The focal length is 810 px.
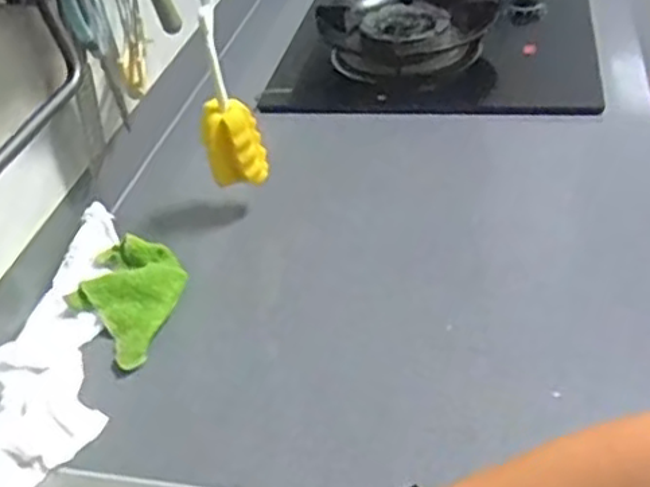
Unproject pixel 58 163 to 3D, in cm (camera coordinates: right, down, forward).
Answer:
(-25.5, -7.7, 76.6)

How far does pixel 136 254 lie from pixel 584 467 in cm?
53.5

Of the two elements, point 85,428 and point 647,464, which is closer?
point 647,464

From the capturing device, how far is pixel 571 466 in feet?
1.09

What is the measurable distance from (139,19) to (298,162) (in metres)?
0.22

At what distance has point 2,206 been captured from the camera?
0.71 m

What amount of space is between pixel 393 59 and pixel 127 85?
369 millimetres

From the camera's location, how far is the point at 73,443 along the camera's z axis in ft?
2.06

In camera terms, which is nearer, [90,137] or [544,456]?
[544,456]

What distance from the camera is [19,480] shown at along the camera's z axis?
609 millimetres

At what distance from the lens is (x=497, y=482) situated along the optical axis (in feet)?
1.13

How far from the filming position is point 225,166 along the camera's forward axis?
0.80 metres

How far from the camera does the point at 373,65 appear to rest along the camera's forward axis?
1.03 meters

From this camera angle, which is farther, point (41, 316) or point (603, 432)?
point (41, 316)

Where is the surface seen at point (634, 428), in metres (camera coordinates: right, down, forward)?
(0.124, 0.074, 0.333)

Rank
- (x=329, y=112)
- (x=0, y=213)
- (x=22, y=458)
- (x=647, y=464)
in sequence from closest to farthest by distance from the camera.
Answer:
(x=647, y=464), (x=22, y=458), (x=0, y=213), (x=329, y=112)

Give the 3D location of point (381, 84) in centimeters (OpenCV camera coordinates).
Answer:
(7.2, -20.5, 103.5)

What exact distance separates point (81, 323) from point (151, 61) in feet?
0.93

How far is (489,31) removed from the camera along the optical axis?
1.04m

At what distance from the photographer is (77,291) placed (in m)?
0.74

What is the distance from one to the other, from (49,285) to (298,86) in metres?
0.45

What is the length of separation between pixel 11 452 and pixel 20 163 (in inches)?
10.22

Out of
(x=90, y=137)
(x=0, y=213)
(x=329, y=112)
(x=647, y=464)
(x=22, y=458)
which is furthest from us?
(x=329, y=112)
